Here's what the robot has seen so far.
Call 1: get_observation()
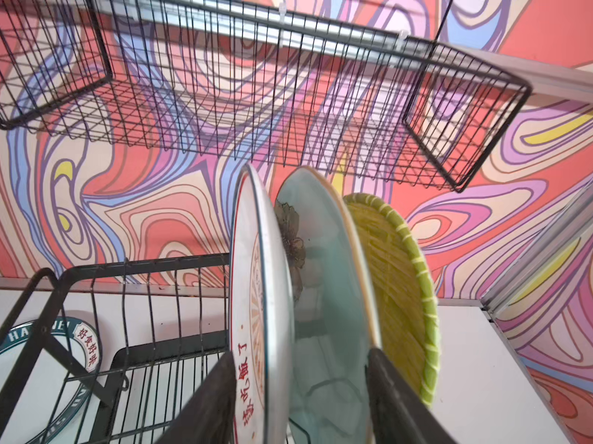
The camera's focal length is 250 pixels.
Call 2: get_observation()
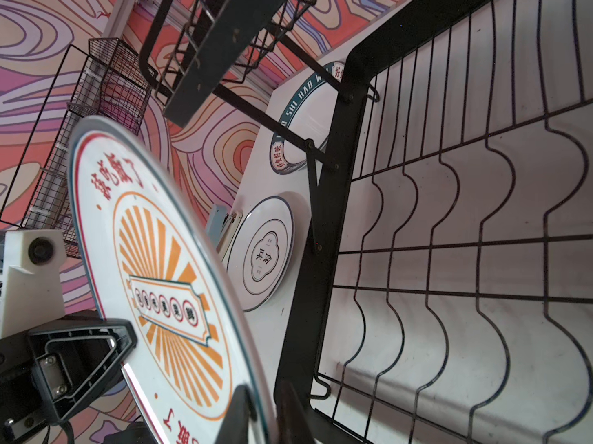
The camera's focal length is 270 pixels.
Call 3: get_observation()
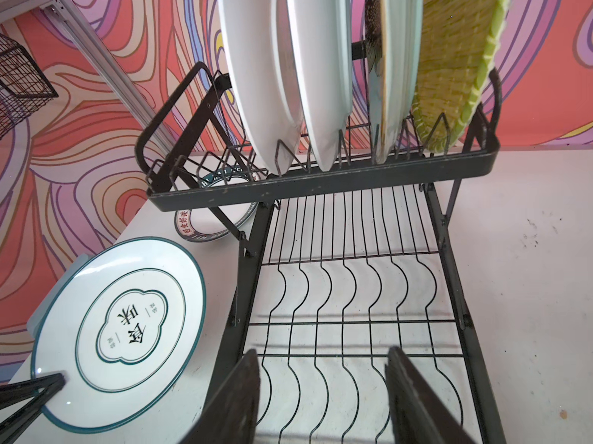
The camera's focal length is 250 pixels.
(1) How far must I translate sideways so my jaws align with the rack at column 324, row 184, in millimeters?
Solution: Right 7 millimeters.
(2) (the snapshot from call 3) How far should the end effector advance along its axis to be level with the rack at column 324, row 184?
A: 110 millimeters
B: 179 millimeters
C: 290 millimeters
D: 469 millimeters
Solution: A: 110 millimeters
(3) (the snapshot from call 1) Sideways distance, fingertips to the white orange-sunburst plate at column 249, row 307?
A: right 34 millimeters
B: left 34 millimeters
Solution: B: left 34 millimeters
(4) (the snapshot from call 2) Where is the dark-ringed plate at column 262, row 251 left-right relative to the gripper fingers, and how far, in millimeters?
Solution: Right 13 millimeters.
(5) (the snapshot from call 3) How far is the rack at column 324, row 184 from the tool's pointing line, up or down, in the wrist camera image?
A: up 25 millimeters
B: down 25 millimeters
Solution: A: up 25 millimeters
